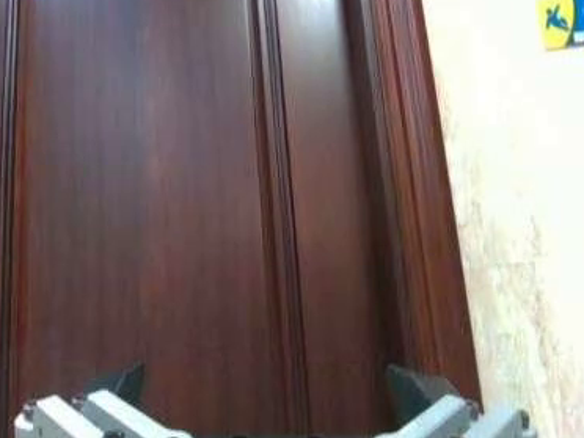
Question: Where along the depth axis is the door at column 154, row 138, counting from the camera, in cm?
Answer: About 77 cm

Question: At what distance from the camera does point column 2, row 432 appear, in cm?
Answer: About 67 cm

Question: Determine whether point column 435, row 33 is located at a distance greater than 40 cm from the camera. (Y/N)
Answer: Y

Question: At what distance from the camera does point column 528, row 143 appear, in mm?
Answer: About 673 mm

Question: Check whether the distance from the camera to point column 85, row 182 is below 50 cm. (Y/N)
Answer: N

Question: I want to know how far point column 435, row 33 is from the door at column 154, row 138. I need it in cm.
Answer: About 42 cm

